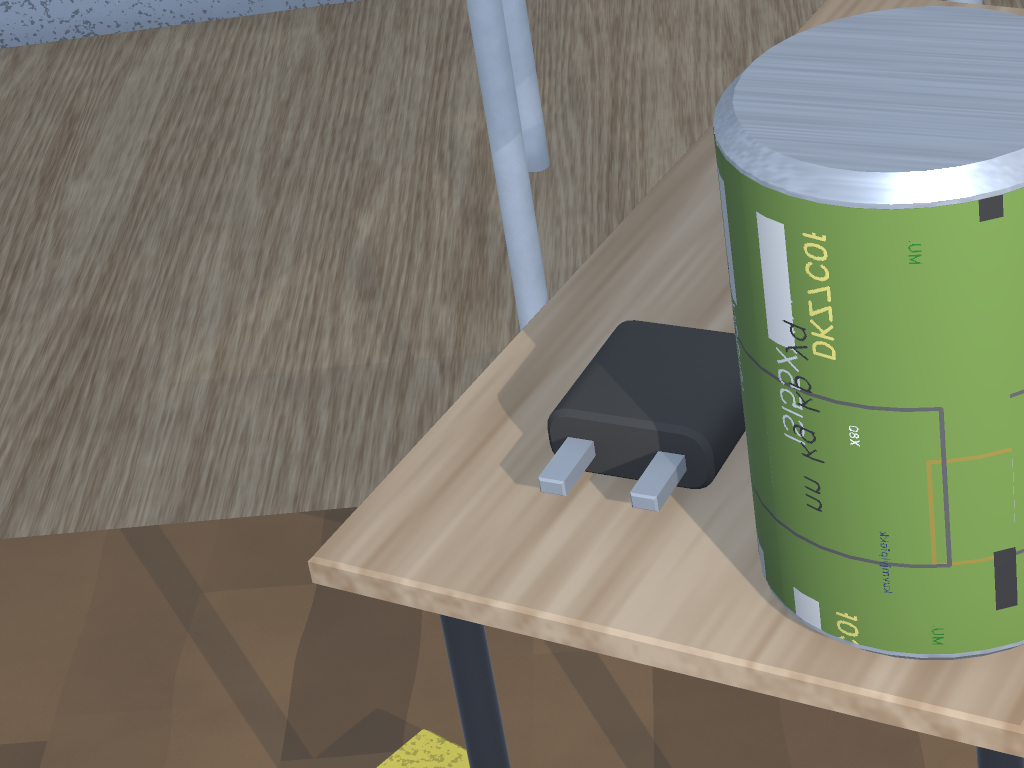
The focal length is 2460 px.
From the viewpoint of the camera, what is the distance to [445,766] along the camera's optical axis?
2.576 feet

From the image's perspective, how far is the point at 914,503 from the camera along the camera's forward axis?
0.461 metres

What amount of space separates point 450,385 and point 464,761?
1.379m

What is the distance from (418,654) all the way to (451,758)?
10.2 centimetres

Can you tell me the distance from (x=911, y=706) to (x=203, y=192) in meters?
2.106

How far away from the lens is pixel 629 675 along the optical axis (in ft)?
2.824

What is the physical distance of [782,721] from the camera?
830mm

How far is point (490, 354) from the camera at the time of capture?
7.194 feet

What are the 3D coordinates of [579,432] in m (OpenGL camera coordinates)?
(0.015, -0.011, -0.549)

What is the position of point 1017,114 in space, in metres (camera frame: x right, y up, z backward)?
(0.090, 0.048, -0.438)

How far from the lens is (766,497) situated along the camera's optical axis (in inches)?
19.24

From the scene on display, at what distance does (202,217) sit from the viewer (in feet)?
8.152

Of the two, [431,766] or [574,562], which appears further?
[431,766]

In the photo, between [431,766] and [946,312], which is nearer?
[946,312]

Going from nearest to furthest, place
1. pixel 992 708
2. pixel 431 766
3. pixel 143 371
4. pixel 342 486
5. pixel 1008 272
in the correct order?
pixel 1008 272
pixel 992 708
pixel 431 766
pixel 342 486
pixel 143 371

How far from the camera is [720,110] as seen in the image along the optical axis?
461 mm

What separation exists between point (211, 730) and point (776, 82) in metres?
0.470
